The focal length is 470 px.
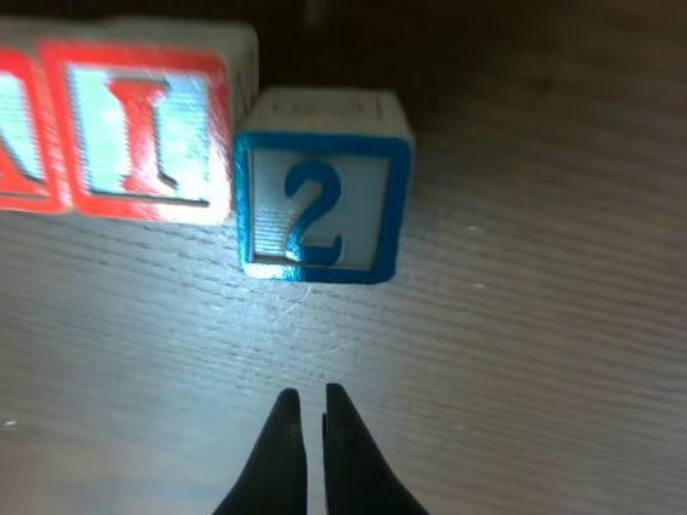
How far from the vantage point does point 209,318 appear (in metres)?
0.134

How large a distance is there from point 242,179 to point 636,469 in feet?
0.568

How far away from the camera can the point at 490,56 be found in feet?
0.318

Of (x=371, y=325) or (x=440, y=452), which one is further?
(x=440, y=452)

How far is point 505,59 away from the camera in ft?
0.318

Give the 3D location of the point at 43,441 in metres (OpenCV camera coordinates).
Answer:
(-0.115, 0.071, 0.167)

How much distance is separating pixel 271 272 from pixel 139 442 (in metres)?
0.120

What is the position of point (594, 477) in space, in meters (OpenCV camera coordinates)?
(0.088, 0.078, 0.172)

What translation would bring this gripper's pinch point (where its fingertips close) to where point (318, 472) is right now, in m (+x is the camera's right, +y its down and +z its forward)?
(-0.001, 0.046, 0.080)

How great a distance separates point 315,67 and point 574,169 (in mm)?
63

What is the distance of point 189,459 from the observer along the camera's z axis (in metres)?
0.171

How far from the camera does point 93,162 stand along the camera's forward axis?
76 millimetres

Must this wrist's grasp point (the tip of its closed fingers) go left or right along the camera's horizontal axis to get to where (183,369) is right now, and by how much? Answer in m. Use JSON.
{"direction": "left", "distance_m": 0.042}

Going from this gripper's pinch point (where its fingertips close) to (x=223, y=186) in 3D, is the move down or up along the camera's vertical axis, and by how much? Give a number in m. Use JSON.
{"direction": "up", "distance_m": 0.047}

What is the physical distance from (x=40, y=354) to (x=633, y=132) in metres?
0.175

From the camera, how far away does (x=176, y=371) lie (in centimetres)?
14.6

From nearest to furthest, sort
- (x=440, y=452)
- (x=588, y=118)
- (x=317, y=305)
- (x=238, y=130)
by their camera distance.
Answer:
1. (x=238, y=130)
2. (x=588, y=118)
3. (x=317, y=305)
4. (x=440, y=452)

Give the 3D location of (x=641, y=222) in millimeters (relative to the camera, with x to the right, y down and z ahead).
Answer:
(71, -8, 118)

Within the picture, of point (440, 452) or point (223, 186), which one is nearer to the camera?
point (223, 186)

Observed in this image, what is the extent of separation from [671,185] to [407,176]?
73 millimetres

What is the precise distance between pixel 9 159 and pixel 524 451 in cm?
17.2

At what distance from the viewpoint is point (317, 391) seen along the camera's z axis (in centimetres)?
15.0

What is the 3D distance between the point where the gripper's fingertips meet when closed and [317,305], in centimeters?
4.2

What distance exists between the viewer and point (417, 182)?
4.39 inches

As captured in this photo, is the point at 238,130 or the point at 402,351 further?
the point at 402,351

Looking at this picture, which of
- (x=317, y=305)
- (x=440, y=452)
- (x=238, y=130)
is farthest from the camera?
(x=440, y=452)

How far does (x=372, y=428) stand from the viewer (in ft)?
0.525
